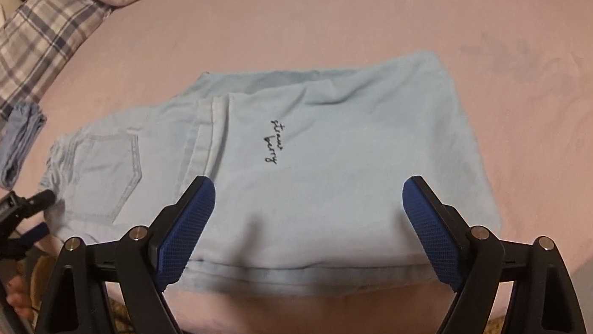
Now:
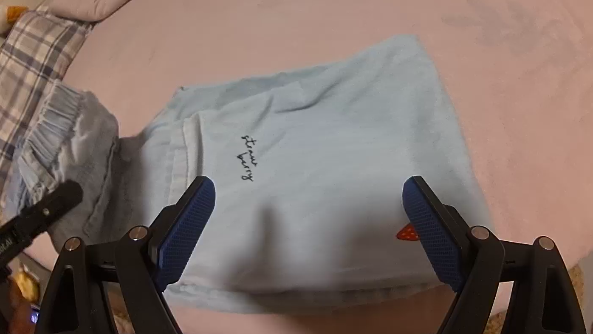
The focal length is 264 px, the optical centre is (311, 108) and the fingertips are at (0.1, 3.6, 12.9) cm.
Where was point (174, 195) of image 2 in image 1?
[193, 167]
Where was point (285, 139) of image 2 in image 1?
[313, 128]
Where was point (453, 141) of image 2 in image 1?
[468, 143]
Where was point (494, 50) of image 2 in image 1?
[502, 77]
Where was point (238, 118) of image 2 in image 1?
[268, 104]
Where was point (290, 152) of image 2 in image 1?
[317, 141]
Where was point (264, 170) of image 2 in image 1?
[289, 154]
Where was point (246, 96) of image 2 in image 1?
[278, 86]
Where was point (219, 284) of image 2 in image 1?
[231, 258]
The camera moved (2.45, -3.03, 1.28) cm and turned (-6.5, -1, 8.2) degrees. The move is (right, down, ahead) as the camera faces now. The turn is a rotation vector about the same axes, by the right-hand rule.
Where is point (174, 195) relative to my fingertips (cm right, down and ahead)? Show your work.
Match in image 1: (193, 167)
Lens distortion: too large to triangulate
Depth by eye: about 17.5 cm
Right of the camera: about -10.6 cm
Down from the camera: about 6.7 cm
From the fingertips = (right, down, depth) - fingertips = (-10.6, 6.7, 17.5) - (0.1, 3.6, 12.9) = (-10.7, 3.1, 4.6) cm
Between the fingers? no
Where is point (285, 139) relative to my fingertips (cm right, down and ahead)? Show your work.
Match in image 1: (313, 128)
Lens distortion: small
Corrected for the turn = (313, 128) rotated by (6.5, 1, -8.2) degrees = (318, 97)
Shift in y = 97 - 139 = -42 px
Pixels from centre = 97 - 108 = -11 px
Depth = (focal length * move down - pixels from centre * move ahead) / shift = (264 * (-3.03) - (-11) * 1.28) / (-42) = (-799.92 - (-14.08)) / (-42) = -785.84 / (-42) = 18.7 cm
Right of the camera = (x - centre x) * depth / focal length = (285 - 311) * 18.7 / 264 = -1.8 cm
Down from the camera = (y - centre y) * depth / focal length = (139 - 108) * 18.7 / 264 = 2.2 cm
From the fingertips = (right, down, depth) - fingertips = (-1.8, 2.2, 18.7) - (0.1, 3.6, 12.9) = (-1.9, -1.4, 5.8) cm
Between the fingers? no
